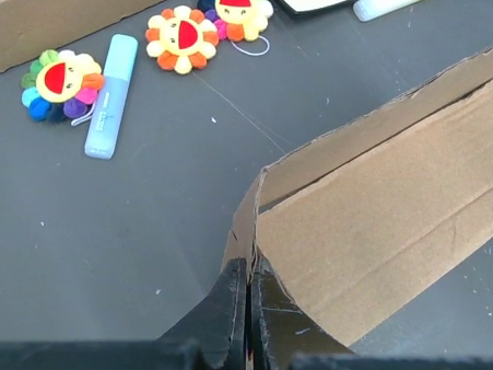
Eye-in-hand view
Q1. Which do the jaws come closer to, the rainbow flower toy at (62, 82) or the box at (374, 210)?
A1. the box

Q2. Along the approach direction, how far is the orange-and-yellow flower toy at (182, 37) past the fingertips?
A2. 289 millimetres

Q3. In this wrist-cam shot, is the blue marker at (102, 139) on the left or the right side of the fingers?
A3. left

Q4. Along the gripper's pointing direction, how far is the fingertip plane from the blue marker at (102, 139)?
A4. 191 millimetres

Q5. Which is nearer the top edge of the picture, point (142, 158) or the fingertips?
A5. point (142, 158)

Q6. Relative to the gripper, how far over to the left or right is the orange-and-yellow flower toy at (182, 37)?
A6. 63 millimetres left

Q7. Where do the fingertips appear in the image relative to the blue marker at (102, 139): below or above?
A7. below

